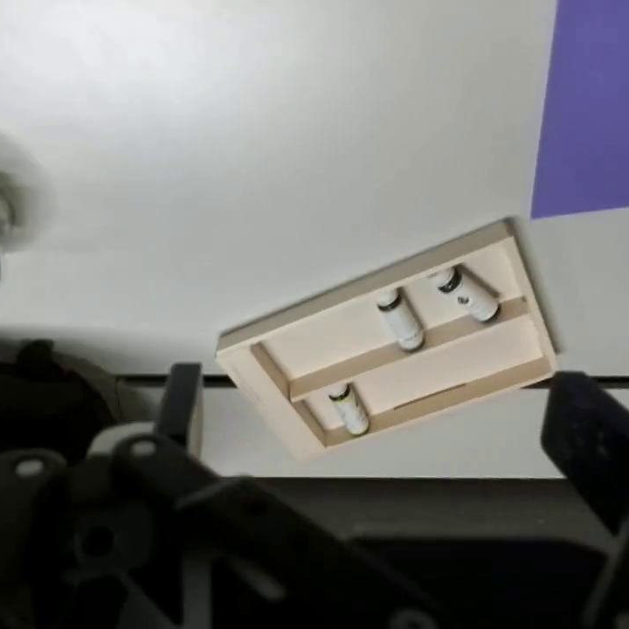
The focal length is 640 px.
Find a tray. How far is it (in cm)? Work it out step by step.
Location: (320, 344)
Endpoints: (252, 401), (535, 295)
Size in pixels = √((535 − 252)² + (401 − 295)²) = 302 px
Physical size ≈ 28.5 cm
Depth = focal length × physical size / size in pixels = 640 × 28.5 / 302 = 60.4 cm
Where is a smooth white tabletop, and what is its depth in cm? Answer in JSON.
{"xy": [219, 176], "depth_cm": 51.9}
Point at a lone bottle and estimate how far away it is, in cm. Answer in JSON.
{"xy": [349, 409], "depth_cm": 66.2}
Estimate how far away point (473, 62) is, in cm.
46.3
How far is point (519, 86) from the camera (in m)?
0.47
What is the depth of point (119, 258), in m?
0.57
